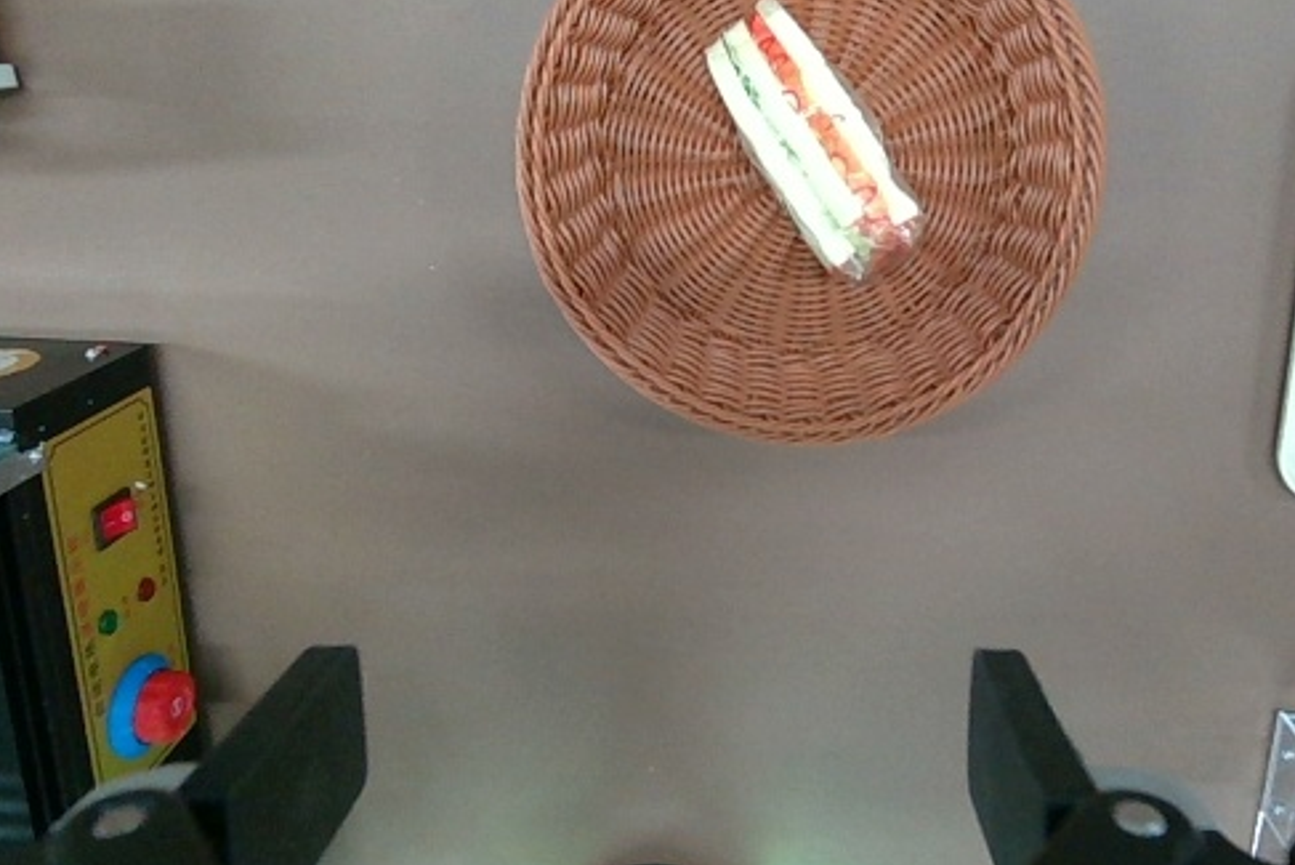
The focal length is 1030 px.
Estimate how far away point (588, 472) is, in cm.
62.6
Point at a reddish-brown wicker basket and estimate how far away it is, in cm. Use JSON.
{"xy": [676, 264], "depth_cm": 57.5}
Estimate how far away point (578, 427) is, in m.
0.618
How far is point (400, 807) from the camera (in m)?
0.698
